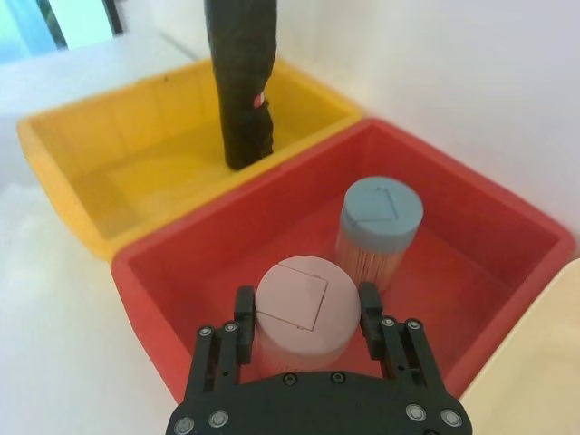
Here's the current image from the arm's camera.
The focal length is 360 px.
Query: Camera distance of the grey-blue lid located at <381, 222> in centimetres? Reply in plain English.
Result: The z-distance from the camera to the grey-blue lid located at <381, 222> is 21.6 centimetres.
Query: What distance is the spot at pixel <343, 393> from the camera at in centimetres? Reply in plain English.
Result: Relative to the camera, the spot at pixel <343, 393> sits at a depth of 10.5 centimetres.
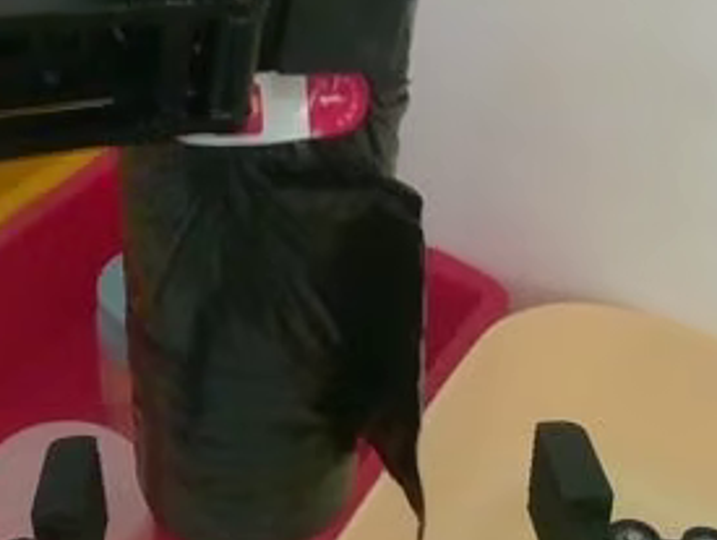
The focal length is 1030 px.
Query: Camera distance of the spot at pixel <418, 118> in centimetres? Reply in plain English.
Result: The z-distance from the camera to the spot at pixel <418, 118> is 39.0 centimetres.
Query: What distance is the spot at pixel <546, 254> from the camera at in centimetres? Reply in plain English.
Result: Relative to the camera, the spot at pixel <546, 254> sits at a depth of 39.6 centimetres.
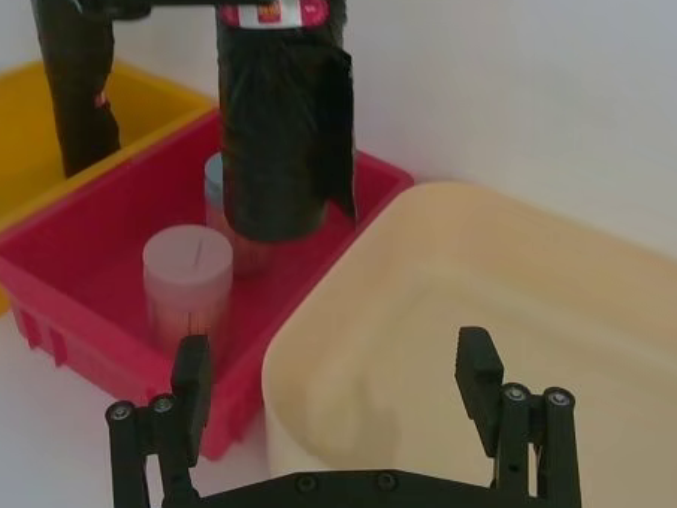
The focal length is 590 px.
Query: Camera distance of the spot at pixel <275, 295> in centimetres? Reply in plain English.
Result: The z-distance from the camera to the spot at pixel <275, 295> is 42.2 centimetres.
Query: What distance is the spot at pixel <650, 184> from the camera at in centimetres? Reply in plain English.
Result: Relative to the camera, the spot at pixel <650, 184> sits at a depth of 37.6 centimetres.
